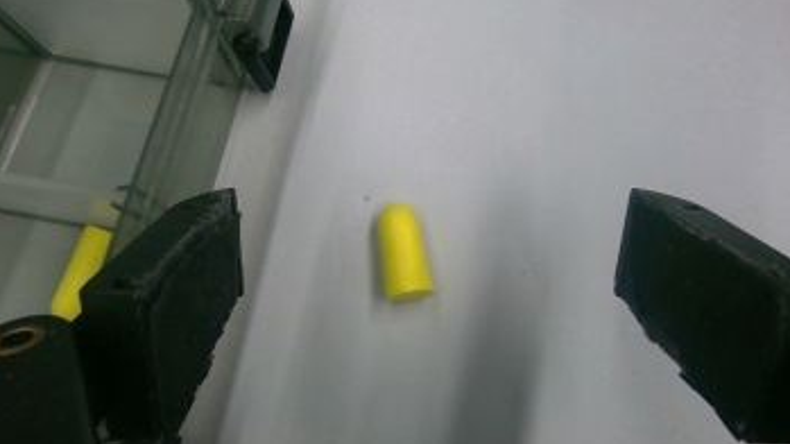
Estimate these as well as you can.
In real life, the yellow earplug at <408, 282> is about 0.024 meters long.
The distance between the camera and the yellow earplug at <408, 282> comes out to 0.120 meters.
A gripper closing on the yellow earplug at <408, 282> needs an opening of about 0.011 meters.
